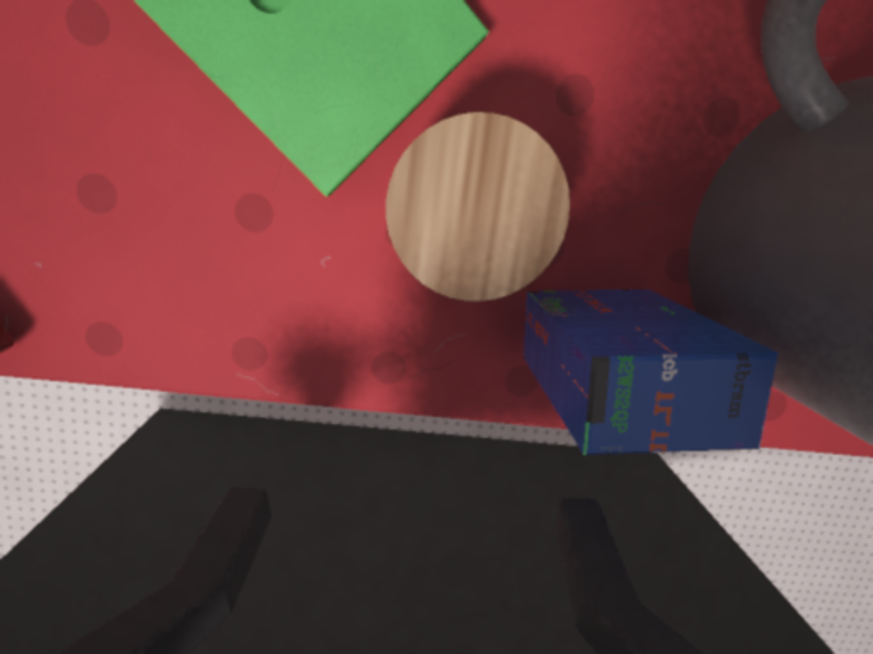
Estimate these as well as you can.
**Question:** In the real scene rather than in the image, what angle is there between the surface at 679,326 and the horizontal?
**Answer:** 90°

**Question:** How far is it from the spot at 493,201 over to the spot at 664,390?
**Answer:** 50 millimetres

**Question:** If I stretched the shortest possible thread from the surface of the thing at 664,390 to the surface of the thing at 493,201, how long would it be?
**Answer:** 13 millimetres

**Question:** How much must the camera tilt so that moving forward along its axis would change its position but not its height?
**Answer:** 73°

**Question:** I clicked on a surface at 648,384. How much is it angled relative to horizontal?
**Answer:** 0°

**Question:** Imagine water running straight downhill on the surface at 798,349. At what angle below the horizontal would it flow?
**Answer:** 90°

